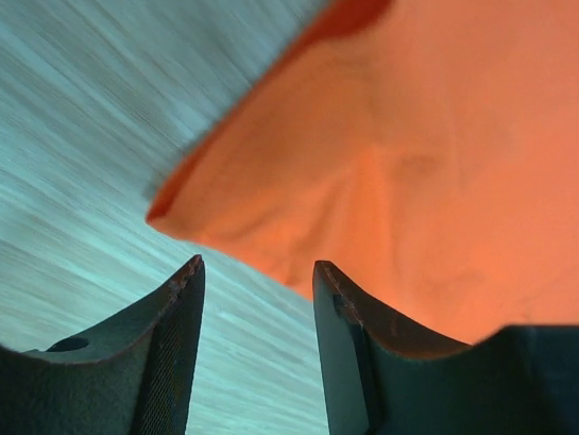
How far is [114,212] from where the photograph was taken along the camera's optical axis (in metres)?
0.16

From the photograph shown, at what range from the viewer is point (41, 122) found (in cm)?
12.7

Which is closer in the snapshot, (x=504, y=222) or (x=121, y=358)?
(x=121, y=358)

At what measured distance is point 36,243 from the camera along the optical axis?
0.16m

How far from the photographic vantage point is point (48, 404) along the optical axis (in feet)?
0.15

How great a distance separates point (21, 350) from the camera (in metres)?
0.19

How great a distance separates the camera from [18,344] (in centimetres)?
19.0

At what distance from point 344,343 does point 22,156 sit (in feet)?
0.39

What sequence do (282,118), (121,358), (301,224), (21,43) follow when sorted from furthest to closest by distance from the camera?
(301,224) → (282,118) → (21,43) → (121,358)

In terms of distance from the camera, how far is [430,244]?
0.733 ft

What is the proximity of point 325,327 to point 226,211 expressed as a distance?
68 mm

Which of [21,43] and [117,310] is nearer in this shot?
[21,43]

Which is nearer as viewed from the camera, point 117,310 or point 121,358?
point 121,358

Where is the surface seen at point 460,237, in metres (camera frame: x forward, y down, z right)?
(0.227, 0.011, 0.091)

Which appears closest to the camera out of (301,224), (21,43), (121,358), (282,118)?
(121,358)

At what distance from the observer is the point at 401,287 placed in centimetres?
24.4

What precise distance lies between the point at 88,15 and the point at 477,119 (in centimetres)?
14.8

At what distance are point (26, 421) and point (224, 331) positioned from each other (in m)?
0.19

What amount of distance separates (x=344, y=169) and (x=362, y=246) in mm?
51

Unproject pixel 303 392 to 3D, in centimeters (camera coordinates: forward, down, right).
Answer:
(30.3, 12.8, 1.0)

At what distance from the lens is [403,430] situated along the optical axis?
6.3cm

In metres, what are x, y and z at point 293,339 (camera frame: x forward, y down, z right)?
(0.252, 0.074, 0.002)
